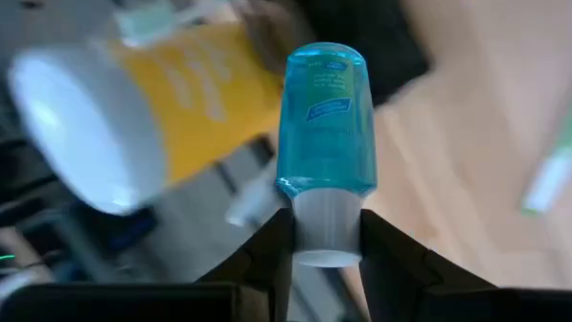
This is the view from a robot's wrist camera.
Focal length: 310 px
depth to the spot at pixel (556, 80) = 21.3 cm
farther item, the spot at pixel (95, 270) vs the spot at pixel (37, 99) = The spot at pixel (95, 270)
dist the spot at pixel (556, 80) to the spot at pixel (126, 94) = 28.1 cm
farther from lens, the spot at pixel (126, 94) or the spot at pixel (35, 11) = The spot at pixel (35, 11)
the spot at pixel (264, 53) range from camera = 23.0 cm
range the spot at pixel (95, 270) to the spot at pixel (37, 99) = 272.3 cm
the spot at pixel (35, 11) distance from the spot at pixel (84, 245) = 174.1 cm
